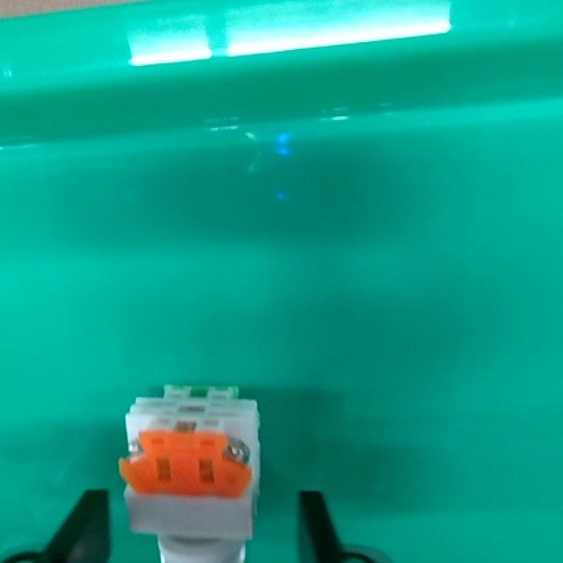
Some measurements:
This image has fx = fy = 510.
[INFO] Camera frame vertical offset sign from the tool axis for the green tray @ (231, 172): up
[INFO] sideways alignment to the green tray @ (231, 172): 9 millimetres to the right
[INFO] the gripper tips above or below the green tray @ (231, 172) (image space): below
